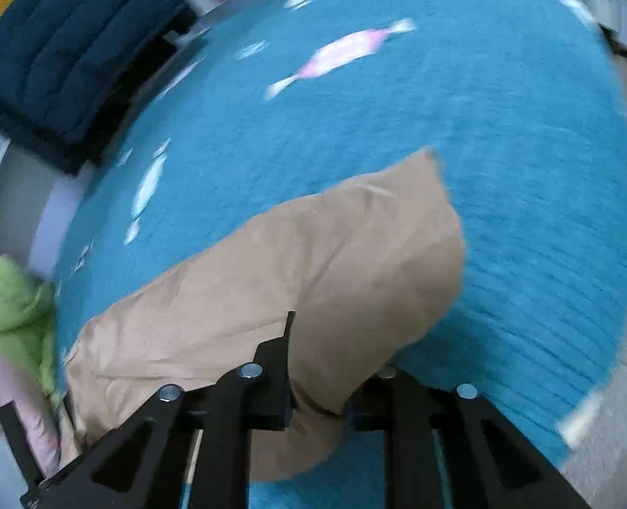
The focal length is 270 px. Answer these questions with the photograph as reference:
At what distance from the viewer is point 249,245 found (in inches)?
6.83

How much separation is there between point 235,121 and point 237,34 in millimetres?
368

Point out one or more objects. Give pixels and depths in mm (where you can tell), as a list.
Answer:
- bedspread (488,145): 123 mm
- jacket (314,275)

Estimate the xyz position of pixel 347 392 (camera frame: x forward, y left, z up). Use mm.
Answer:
(75, -10, -43)

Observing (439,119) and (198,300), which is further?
(198,300)

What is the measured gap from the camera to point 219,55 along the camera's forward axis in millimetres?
391

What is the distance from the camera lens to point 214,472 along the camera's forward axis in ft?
0.13

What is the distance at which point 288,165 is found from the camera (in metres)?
0.19

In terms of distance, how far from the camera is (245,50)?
333mm

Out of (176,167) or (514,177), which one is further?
(176,167)

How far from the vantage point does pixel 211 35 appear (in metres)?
0.53

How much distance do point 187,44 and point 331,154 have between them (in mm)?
916

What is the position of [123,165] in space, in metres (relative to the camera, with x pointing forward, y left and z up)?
(0.434, 0.394, 0.185)

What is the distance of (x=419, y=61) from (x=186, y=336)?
28.6cm

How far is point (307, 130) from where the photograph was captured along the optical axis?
0.626 ft

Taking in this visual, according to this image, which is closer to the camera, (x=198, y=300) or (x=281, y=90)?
(x=198, y=300)

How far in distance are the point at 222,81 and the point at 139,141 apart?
0.824 feet

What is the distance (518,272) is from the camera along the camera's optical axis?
0.325 feet
